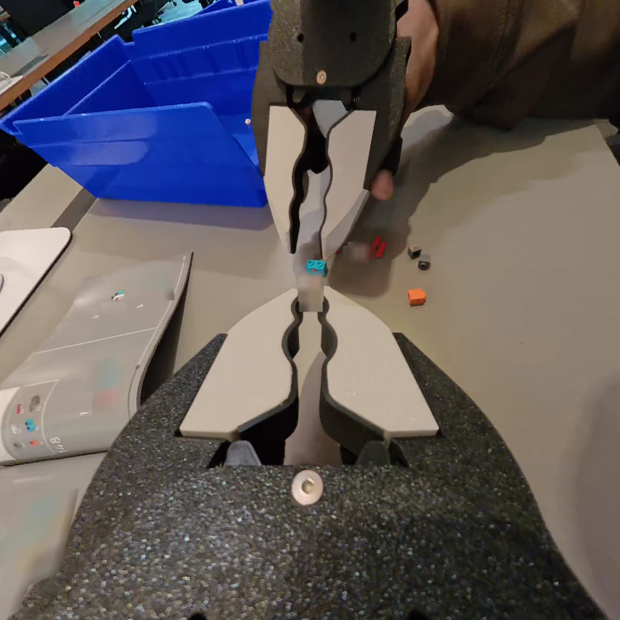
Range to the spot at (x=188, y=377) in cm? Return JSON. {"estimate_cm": 7.8}
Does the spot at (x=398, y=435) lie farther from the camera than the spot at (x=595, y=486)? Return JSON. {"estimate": false}
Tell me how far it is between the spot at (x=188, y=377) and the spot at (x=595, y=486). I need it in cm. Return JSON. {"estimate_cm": 19.2}
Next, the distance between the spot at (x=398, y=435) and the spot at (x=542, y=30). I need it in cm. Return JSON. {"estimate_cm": 29.7}
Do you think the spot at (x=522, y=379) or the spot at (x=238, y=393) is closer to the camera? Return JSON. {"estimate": "spot at (x=238, y=393)"}
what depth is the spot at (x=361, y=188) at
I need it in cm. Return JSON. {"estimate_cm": 16.3}
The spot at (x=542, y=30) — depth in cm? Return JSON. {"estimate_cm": 18.5}
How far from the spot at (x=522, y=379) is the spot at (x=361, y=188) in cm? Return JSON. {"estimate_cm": 15.0}
